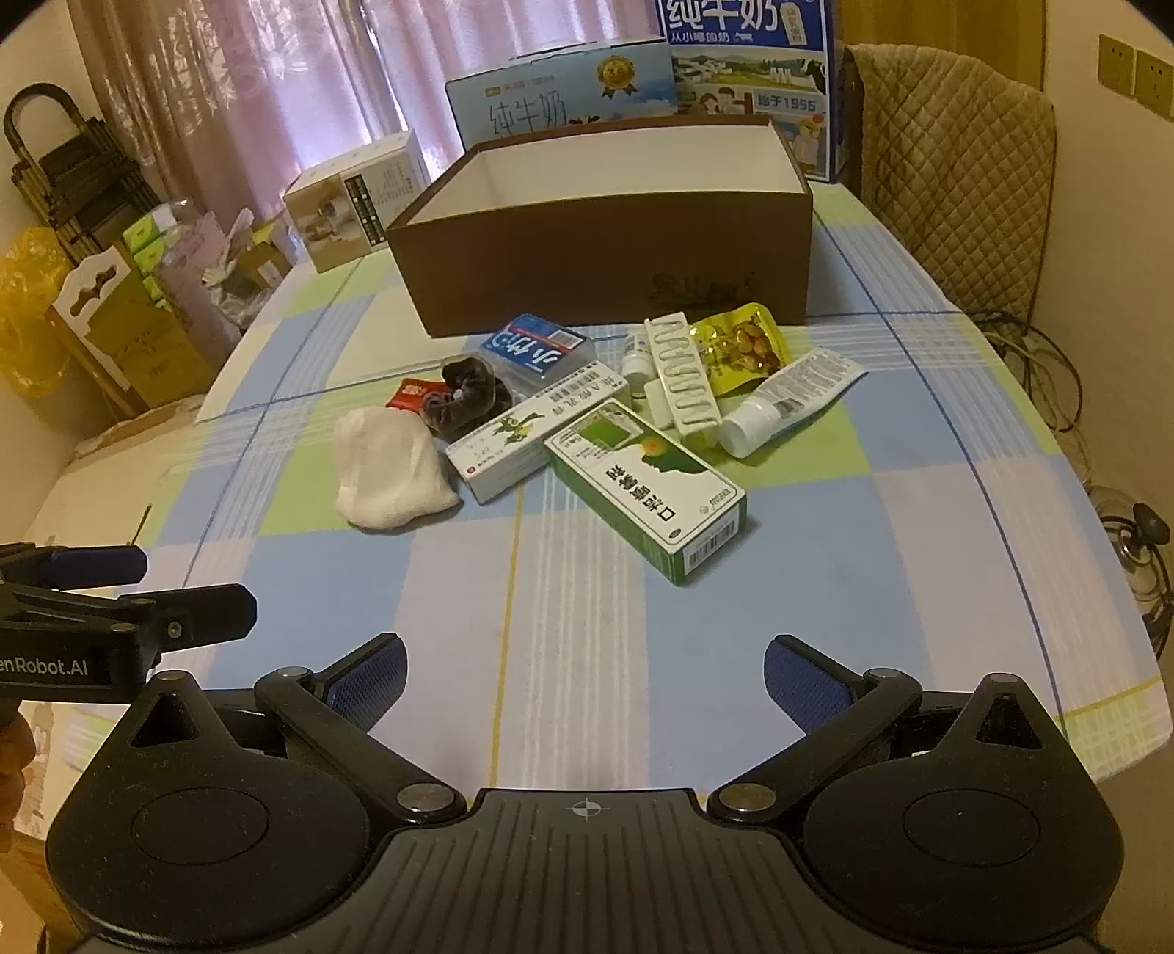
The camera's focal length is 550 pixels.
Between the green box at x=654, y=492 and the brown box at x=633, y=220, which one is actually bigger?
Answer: the brown box
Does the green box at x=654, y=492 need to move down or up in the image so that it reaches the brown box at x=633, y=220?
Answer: up
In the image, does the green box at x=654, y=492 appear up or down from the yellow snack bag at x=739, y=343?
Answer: down
